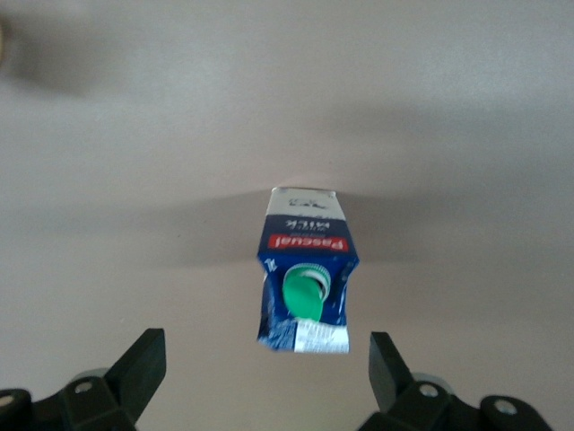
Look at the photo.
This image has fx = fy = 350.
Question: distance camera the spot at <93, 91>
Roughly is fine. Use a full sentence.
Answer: The spot at <93, 91> is at a depth of 0.38 m.

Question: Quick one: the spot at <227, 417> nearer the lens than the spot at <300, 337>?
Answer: No.

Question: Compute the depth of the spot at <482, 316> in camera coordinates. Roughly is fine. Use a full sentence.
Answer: The spot at <482, 316> has a depth from the camera of 0.47 m.

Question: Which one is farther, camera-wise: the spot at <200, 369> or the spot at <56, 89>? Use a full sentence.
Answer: Given the spot at <200, 369> and the spot at <56, 89>, the farther one from the lens is the spot at <200, 369>.

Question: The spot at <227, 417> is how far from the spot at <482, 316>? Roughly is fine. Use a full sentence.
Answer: The vector from the spot at <482, 316> to the spot at <227, 417> has a length of 0.40 m.

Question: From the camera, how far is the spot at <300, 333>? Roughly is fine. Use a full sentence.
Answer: The estimated depth of the spot at <300, 333> from the camera is 0.24 m.

